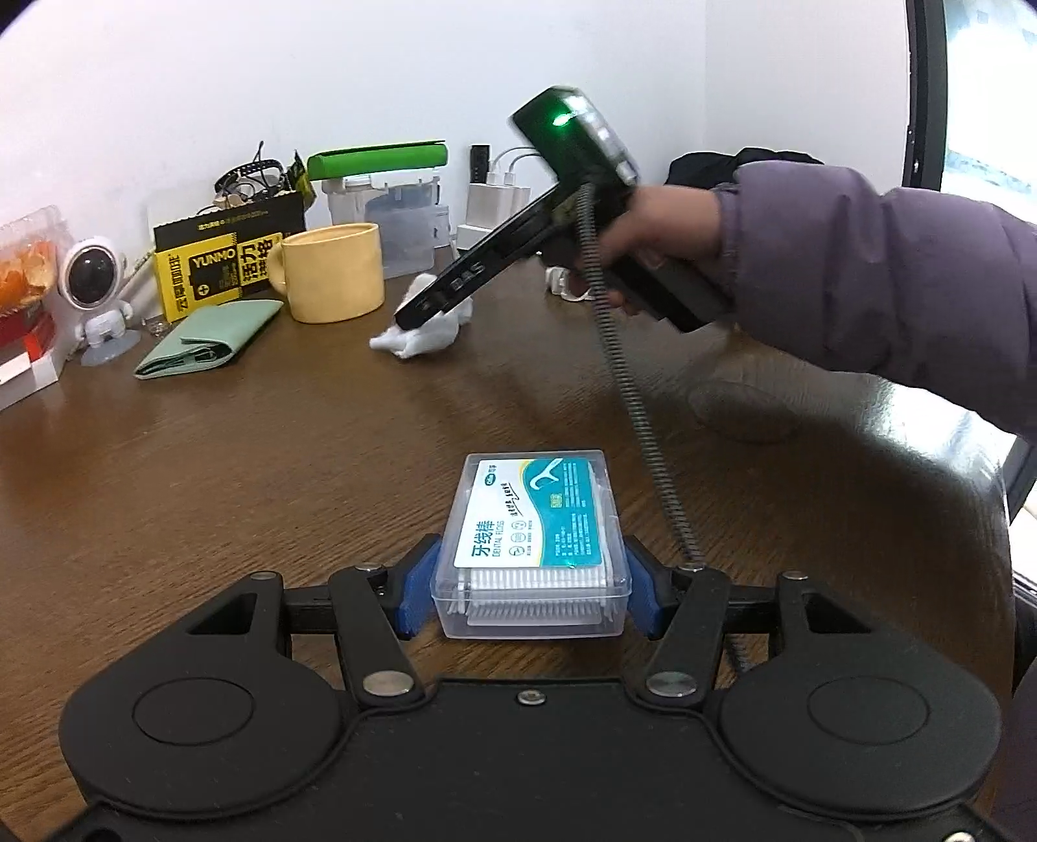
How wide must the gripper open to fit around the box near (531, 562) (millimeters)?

54 mm

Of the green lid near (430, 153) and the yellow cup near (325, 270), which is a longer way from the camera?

the green lid

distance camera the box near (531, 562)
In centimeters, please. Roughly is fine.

13 cm

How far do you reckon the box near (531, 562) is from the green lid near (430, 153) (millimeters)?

518 mm

